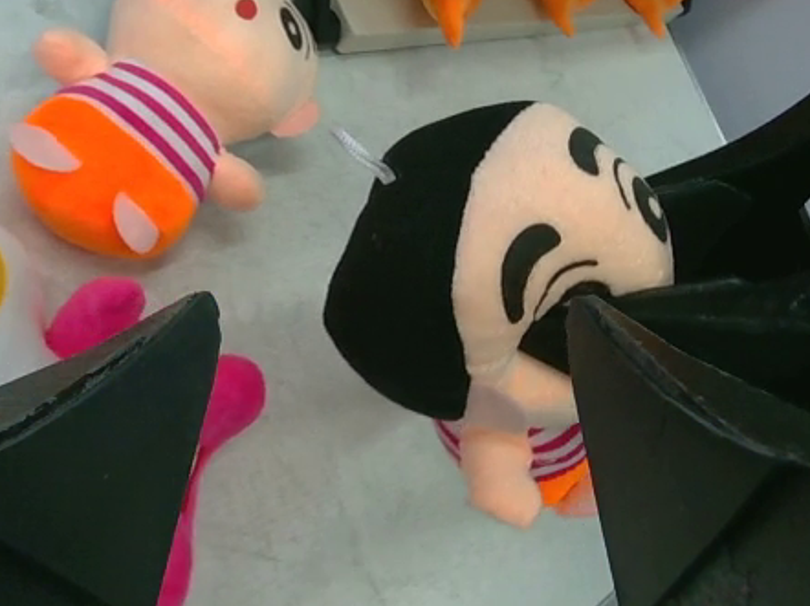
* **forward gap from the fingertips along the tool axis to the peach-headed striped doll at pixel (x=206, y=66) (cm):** 18.2
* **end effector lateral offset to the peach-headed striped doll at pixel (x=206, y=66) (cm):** left by 9.5
